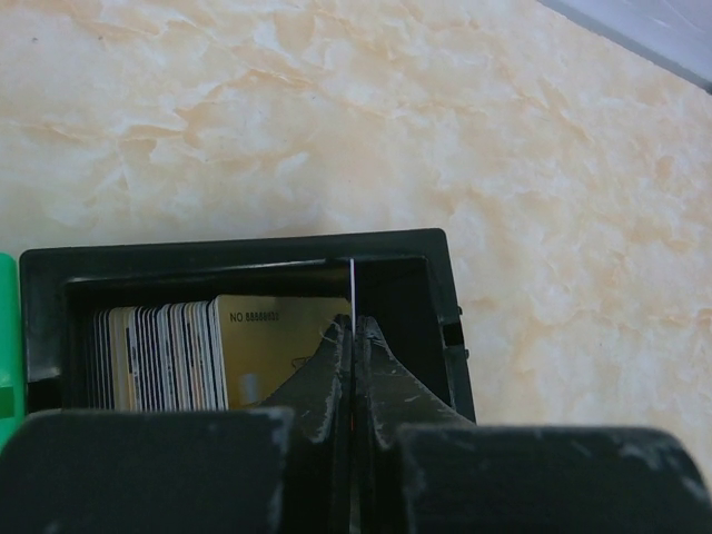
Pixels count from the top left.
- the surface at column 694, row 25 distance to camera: 0.343 m
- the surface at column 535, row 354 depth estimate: 0.258 m
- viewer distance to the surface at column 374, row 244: 0.157 m
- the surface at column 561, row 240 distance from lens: 0.280 m
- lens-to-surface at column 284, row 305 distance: 0.160 m
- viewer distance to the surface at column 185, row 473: 0.031 m
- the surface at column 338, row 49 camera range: 0.249 m
